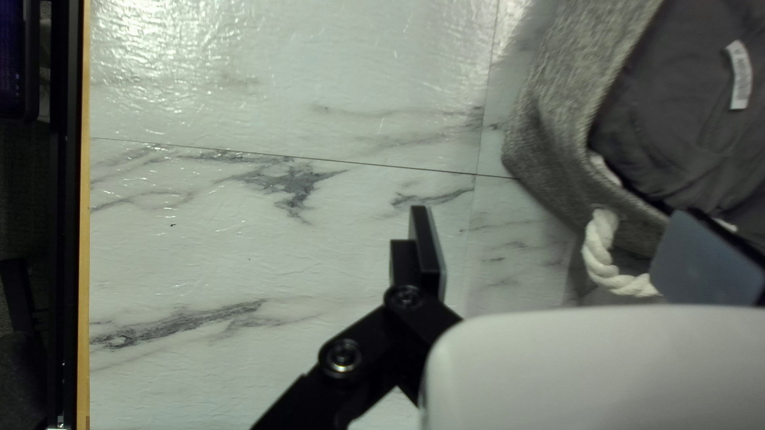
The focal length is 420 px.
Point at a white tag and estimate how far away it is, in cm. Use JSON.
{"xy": [737, 49], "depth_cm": 32.5}
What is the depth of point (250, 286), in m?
0.347
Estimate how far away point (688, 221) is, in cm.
13.3
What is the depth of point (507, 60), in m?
0.345
